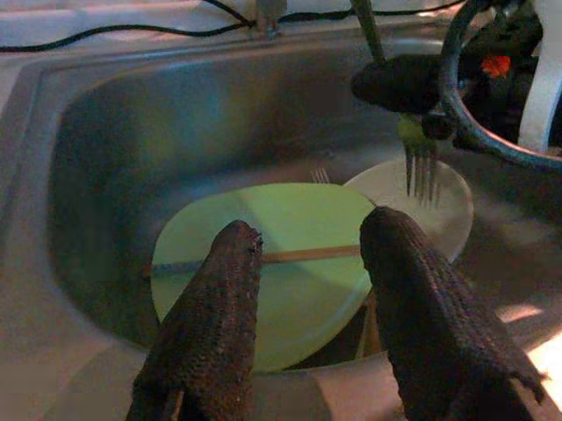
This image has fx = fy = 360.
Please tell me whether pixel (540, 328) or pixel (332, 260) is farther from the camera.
Pixel (332, 260).
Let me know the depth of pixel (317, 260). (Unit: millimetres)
331 mm.
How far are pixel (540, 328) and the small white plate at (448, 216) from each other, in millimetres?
232 mm.
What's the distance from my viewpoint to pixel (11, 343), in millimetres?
111 mm.
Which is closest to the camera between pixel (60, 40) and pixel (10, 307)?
Pixel (10, 307).
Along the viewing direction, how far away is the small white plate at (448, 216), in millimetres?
328 mm.
